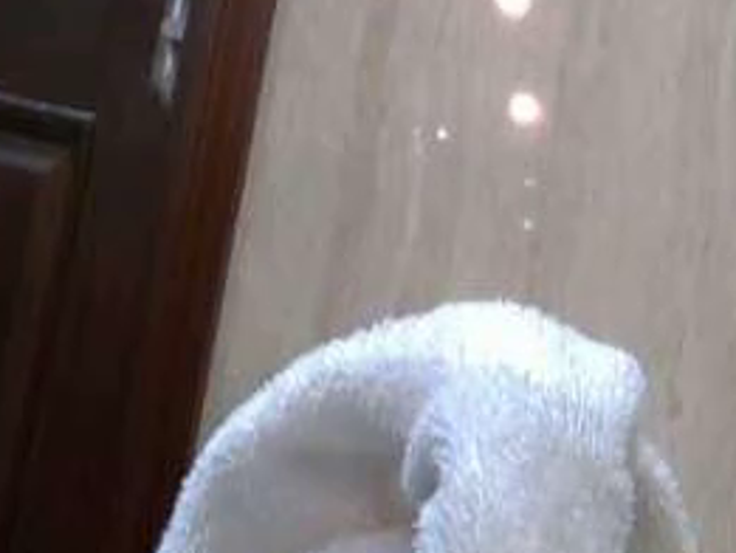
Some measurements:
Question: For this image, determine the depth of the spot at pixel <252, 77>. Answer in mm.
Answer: 751 mm

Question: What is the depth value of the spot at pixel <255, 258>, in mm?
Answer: 752 mm

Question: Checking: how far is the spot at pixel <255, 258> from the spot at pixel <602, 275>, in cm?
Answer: 27.9 cm

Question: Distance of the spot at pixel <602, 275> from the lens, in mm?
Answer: 707 mm

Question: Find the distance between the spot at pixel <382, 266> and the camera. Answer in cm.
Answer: 73.5 cm

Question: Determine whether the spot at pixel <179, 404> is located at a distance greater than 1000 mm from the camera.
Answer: no

